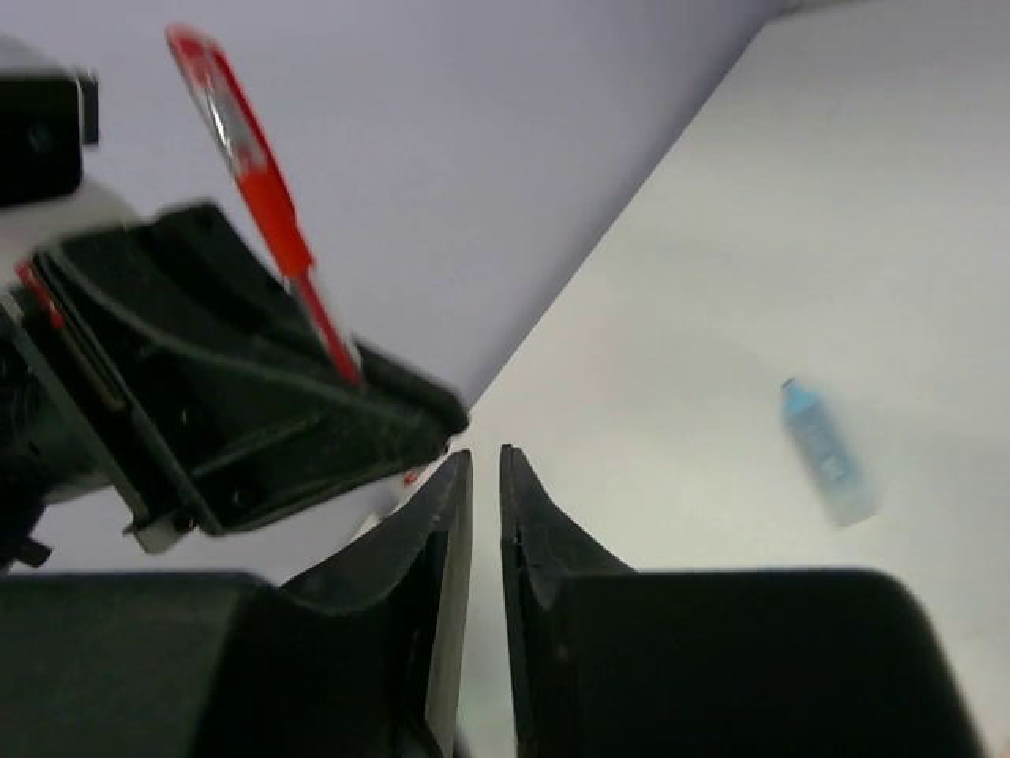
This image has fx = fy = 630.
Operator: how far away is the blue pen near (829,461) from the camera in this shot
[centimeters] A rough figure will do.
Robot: Around 34 cm.
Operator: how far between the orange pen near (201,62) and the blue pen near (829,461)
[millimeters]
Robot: The distance is about 334 mm.
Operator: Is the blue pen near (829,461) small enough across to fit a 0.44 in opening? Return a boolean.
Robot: false
